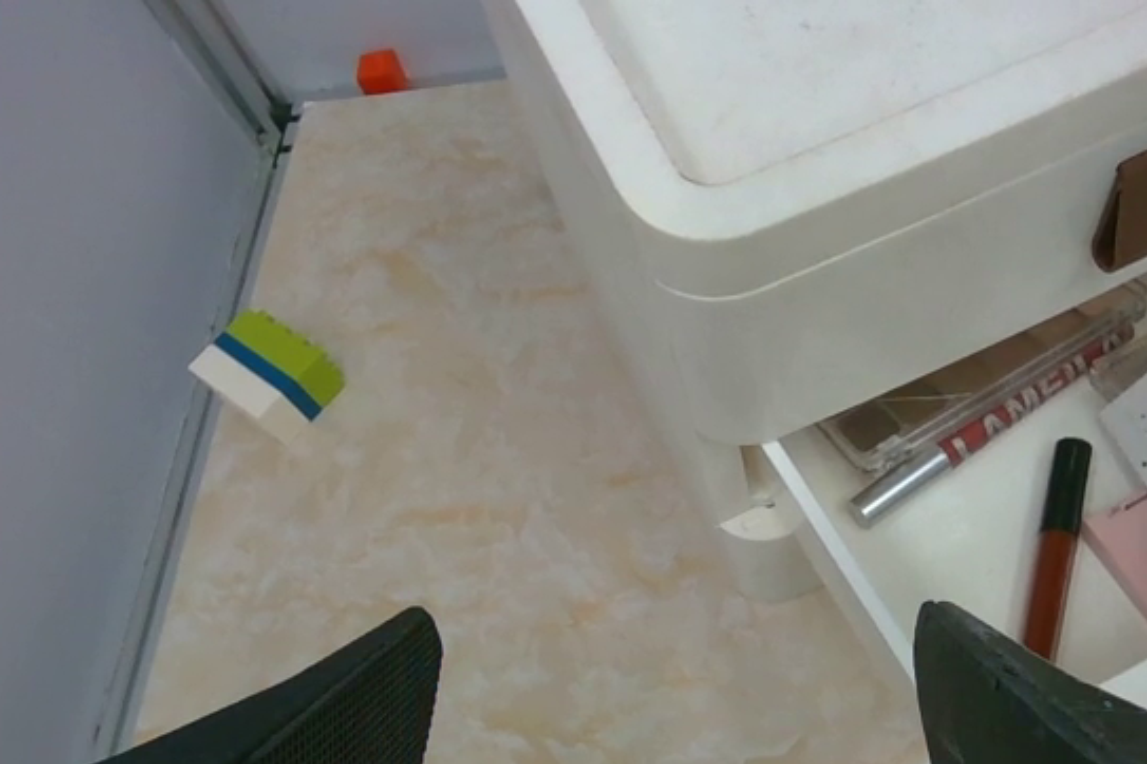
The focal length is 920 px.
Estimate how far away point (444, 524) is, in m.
0.473
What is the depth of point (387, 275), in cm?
55.4
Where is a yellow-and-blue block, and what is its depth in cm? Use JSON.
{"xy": [267, 368], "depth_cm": 49.6}
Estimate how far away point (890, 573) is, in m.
0.337
